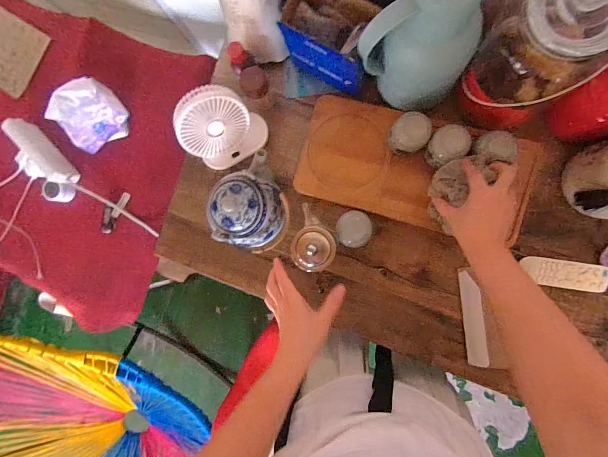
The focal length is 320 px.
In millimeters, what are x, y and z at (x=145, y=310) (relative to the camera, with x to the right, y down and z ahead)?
(-722, 375, 1448)

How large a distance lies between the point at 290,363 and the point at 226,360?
1.221 meters

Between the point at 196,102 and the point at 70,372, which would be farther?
the point at 70,372

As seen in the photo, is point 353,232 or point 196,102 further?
point 353,232

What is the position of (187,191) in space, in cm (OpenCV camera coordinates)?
(-24.3, -7.7, 66.2)

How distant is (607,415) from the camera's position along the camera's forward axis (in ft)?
0.889

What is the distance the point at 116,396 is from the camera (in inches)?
46.60

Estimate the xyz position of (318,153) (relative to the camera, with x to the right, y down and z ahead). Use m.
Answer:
(0.029, -0.144, 0.611)

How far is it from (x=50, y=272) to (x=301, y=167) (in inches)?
30.93

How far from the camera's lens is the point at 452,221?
1.567 ft

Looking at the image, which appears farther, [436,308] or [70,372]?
[70,372]

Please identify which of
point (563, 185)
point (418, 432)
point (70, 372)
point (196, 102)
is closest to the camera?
point (418, 432)

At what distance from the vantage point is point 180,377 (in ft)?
4.902

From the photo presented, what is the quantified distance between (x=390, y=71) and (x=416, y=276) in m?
0.363

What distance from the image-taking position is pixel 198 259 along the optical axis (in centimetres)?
67.4

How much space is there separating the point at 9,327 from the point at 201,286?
93.9 cm

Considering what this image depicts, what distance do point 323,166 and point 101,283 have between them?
30.29 inches

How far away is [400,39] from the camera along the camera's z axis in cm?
45.5

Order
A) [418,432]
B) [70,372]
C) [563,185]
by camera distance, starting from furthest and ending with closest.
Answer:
[70,372] → [563,185] → [418,432]

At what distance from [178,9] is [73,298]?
0.852 m

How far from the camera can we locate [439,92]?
1.751ft

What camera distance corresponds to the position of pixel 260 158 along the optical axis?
550 mm

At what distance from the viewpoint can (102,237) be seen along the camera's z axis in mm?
936
